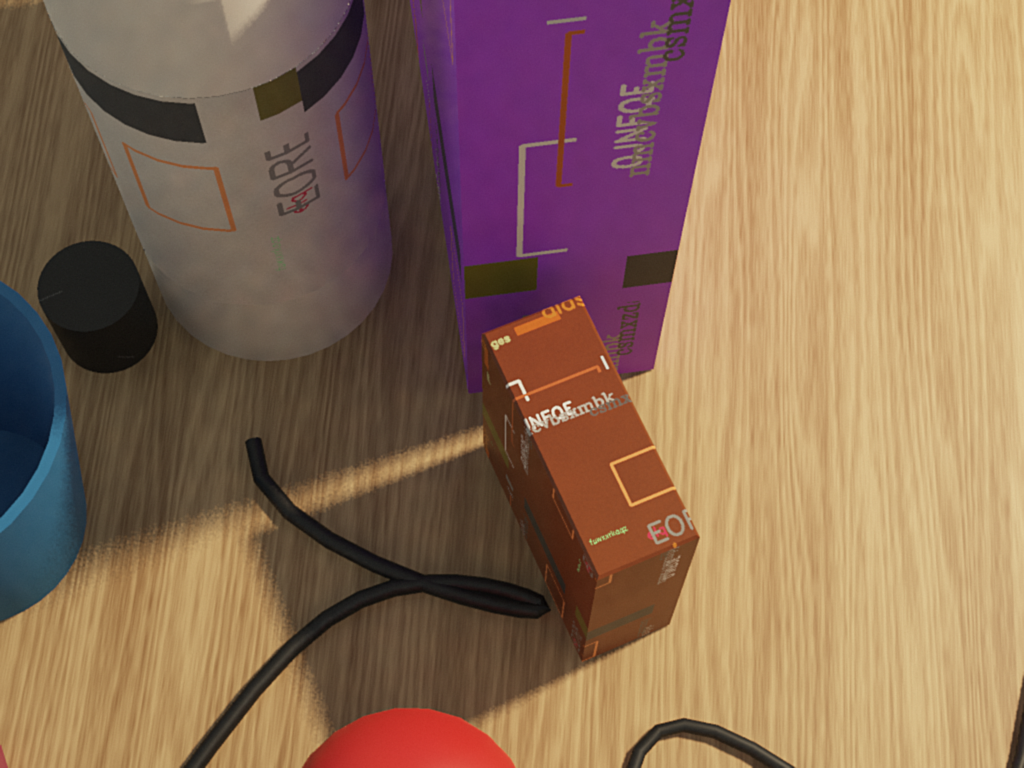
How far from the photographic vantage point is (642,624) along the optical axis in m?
0.489

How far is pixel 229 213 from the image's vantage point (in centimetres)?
45.0

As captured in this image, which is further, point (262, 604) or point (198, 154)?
point (262, 604)

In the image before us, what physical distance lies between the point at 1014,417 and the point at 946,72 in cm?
12.6

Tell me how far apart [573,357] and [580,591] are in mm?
62

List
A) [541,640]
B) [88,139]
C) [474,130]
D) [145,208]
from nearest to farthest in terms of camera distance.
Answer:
[474,130] < [145,208] < [541,640] < [88,139]

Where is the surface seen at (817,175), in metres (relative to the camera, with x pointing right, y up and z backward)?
(0.100, 0.069, -0.565)

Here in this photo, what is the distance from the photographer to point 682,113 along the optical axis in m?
0.399

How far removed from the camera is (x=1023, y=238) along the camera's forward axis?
0.556m

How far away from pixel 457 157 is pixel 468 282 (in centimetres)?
5.7

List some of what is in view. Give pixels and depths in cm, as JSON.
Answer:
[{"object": "box", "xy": [583, 478], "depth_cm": 43.4}]

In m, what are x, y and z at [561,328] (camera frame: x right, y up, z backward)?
(0.013, 0.015, -0.450)

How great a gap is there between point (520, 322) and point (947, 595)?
16.0 centimetres

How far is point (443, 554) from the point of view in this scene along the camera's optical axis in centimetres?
51.3

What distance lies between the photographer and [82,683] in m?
0.496

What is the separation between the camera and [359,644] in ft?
1.645

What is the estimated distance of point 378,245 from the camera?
52.0cm

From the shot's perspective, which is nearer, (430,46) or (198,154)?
(198,154)
